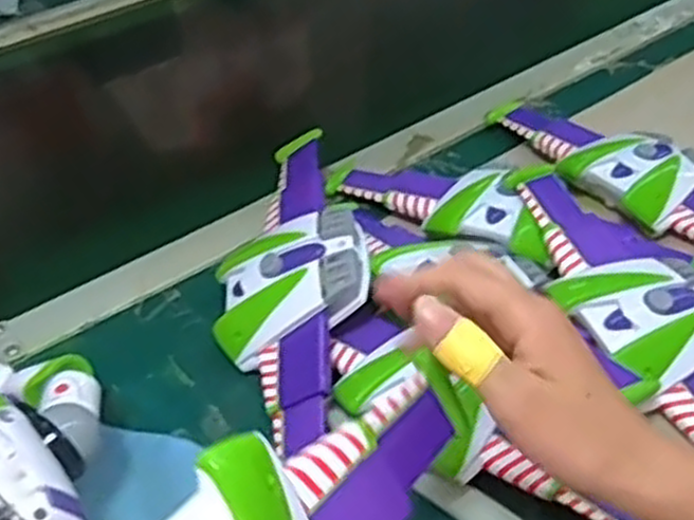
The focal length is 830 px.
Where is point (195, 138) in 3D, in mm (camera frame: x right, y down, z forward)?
(-306, -246, 1688)

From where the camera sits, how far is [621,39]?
85.6 cm

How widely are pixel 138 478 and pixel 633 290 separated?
319 mm

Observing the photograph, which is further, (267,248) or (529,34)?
(529,34)

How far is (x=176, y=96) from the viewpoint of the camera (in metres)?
1.62

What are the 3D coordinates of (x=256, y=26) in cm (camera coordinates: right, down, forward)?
(-16.5, -42.9, 152.8)

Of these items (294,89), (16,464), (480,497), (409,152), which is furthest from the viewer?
(294,89)

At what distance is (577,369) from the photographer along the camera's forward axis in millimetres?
321

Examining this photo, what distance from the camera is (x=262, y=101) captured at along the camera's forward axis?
5.419ft

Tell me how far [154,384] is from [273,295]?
97 millimetres

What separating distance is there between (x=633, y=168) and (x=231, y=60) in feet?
3.58

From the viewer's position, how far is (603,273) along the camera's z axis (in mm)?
539

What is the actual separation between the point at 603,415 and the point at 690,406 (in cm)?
20.4

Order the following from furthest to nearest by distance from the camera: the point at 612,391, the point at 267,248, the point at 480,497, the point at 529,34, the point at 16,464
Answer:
1. the point at 529,34
2. the point at 267,248
3. the point at 480,497
4. the point at 16,464
5. the point at 612,391

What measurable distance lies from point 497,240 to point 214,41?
1105mm

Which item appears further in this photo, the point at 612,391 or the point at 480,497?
the point at 480,497

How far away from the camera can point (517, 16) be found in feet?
4.70

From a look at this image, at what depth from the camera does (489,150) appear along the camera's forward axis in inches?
28.48

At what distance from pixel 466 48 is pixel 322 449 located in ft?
4.14

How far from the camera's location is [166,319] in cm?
58.7

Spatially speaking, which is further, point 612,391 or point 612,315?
point 612,315

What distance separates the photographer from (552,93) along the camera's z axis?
789mm

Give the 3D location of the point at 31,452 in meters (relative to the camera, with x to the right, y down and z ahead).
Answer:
(-0.152, 0.093, 0.406)
